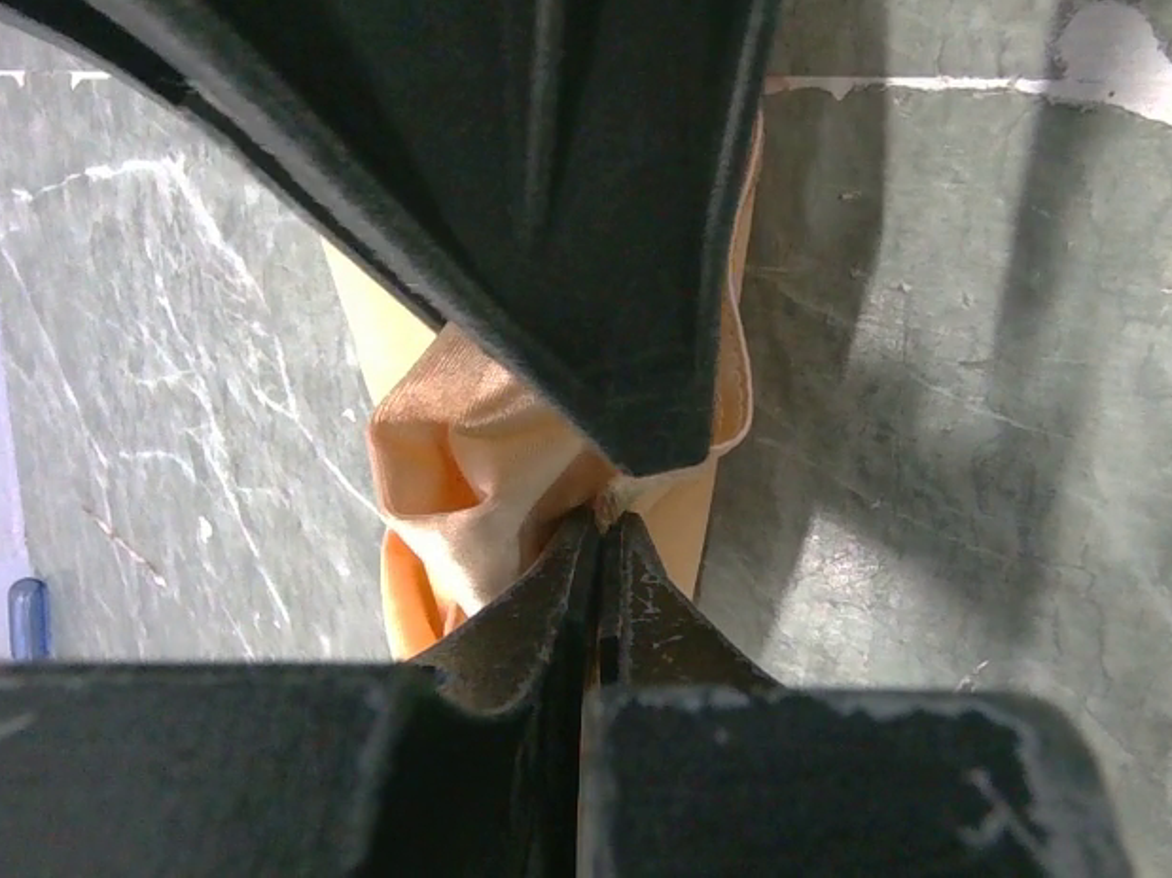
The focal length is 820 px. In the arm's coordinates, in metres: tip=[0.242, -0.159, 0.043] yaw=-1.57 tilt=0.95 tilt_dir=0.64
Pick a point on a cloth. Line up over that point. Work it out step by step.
Cloth: at (487, 466)
Going straight down, the gripper lands at: (610, 524)
Offset right in the picture ≈ 0.001 m
Offset up in the picture ≈ 0.016 m
Picture right, in the arm's axes = (cos(yaw), sin(yaw)) = (cos(-1.57), sin(-1.57)) = (0.001, -1.000)
Picture up, in the arm's axes = (-sin(yaw), cos(yaw)) = (1.000, 0.001)
Move = offset right × picture right + offset up × picture up = 0.001 × (0.001, -1.000) + 0.016 × (1.000, 0.001) = (0.016, -0.001) m
Target = tip + move = (0.242, -0.159) + (0.016, -0.001) = (0.258, -0.160) m
Length of the move = √(0.016² + (-0.001)²) = 0.016 m
Lined up before the move (within 0.02 m)? 0.016 < 0.02, so yes
